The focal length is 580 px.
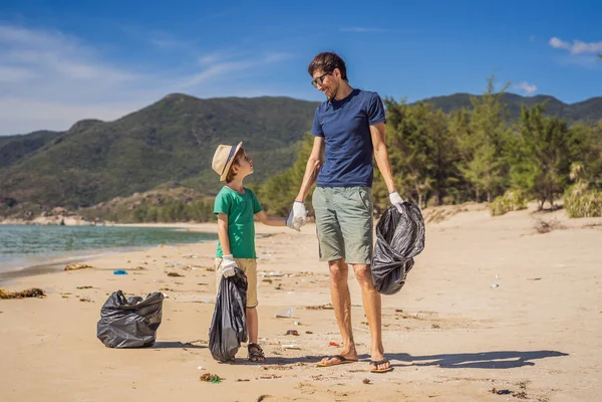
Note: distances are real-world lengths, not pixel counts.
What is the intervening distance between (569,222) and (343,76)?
1525cm

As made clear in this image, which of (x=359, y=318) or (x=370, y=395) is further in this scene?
(x=359, y=318)

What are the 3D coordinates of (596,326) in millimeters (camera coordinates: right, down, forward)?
(3007, 1271, 5949)

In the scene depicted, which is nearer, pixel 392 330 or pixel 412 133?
pixel 392 330

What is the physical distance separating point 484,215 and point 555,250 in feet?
55.5

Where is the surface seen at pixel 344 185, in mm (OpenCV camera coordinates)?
(355, -126, 4754)

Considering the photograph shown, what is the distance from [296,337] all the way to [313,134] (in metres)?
2.15

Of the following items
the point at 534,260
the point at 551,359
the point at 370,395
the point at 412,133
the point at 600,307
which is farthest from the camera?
the point at 412,133

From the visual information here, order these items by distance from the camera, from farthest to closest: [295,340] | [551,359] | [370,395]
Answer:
1. [295,340]
2. [551,359]
3. [370,395]

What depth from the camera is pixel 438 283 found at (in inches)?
398

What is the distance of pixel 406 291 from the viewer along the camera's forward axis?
9516 millimetres

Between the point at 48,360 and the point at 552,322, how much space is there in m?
5.01

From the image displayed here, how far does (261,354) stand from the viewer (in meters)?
4.86

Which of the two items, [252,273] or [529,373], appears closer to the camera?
[529,373]

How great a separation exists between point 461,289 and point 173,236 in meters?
42.0

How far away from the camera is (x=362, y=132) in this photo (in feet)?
15.8

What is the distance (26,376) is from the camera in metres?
4.04

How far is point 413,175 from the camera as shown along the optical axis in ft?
142

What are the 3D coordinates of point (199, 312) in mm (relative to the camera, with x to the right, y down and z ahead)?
(-1277, 1390, 7328)

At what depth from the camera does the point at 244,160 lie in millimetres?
5164

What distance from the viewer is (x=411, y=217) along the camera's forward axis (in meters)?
4.82

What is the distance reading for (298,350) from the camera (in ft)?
17.5

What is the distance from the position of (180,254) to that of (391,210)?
16762 millimetres
